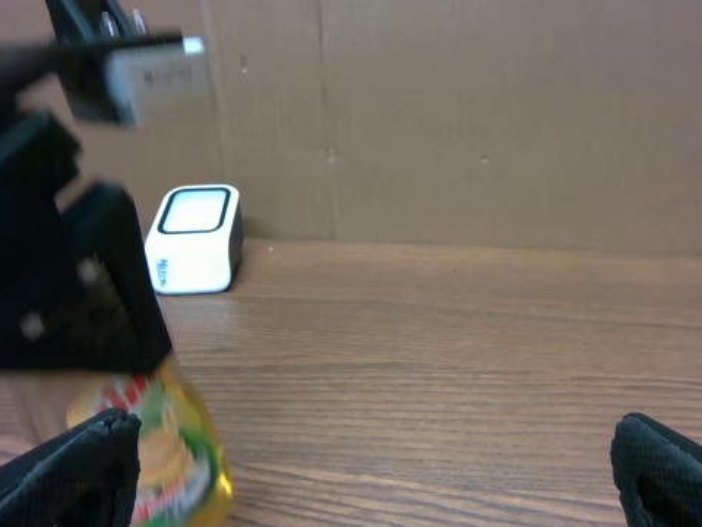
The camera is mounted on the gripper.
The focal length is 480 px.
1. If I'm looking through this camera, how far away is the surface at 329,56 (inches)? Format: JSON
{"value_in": 22.1}
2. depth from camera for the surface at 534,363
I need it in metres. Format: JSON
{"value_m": 0.394}
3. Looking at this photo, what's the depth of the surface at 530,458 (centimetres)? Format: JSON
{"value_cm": 30.7}
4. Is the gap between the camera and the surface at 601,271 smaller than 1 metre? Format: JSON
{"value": true}
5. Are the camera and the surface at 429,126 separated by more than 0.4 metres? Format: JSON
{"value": true}
